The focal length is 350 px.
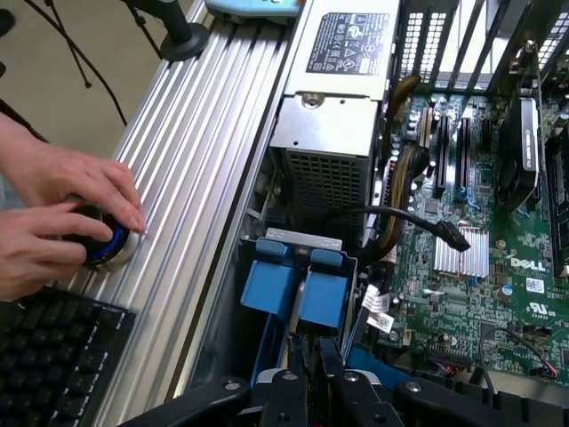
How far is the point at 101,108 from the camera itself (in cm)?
172.5

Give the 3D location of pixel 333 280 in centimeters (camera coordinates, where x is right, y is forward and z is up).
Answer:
(2.6, 18.4, -3.3)

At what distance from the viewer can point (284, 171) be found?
0.239 m

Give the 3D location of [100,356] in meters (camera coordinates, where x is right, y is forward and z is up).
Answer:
(-0.168, 0.318, -0.127)

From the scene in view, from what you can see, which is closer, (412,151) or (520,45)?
(412,151)

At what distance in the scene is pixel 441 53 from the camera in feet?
1.159

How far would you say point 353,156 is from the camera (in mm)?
206

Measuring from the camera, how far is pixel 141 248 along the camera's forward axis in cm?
39.6

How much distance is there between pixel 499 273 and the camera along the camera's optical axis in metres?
0.297

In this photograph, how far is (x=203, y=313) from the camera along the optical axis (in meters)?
0.174

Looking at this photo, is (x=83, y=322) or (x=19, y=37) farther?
(x=19, y=37)

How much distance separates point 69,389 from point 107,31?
7.378 ft

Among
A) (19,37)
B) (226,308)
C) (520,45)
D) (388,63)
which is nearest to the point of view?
(226,308)

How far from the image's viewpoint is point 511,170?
28.6 centimetres

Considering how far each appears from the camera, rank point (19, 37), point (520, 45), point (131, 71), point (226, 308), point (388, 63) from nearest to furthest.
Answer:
point (226, 308), point (388, 63), point (520, 45), point (131, 71), point (19, 37)

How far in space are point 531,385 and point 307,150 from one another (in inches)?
9.96

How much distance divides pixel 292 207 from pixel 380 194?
0.495 feet

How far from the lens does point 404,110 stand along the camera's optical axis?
1.233ft

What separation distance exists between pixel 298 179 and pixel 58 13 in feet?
8.912

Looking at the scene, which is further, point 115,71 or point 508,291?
point 115,71

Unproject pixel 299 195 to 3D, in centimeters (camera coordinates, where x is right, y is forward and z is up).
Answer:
(1.1, 26.1, 1.7)

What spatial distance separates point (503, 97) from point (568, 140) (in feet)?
0.277

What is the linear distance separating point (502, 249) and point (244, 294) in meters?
0.245
